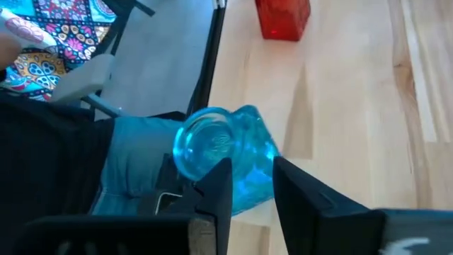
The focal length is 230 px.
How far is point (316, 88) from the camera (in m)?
0.259
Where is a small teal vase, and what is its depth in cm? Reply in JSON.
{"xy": [221, 134], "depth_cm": 15.1}
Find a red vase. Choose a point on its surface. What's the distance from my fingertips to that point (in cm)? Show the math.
Where the fingertips would meet: pixel (253, 166), depth ≈ 10.9 cm
Red vase: pixel (284, 14), depth ≈ 26.6 cm
Ahead = object depth - fingertip depth = 26.6 - 10.9 = 15.7 cm
Right of the fingertips ≈ 5.1 cm
Down from the fingertips ≈ -15.0 cm
Distance = √(ahead² + right² + down²) = √(15.7² + 5.1² + (-15.0)²) = 22.3 cm
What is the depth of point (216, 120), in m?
0.148
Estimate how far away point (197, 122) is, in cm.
14.4
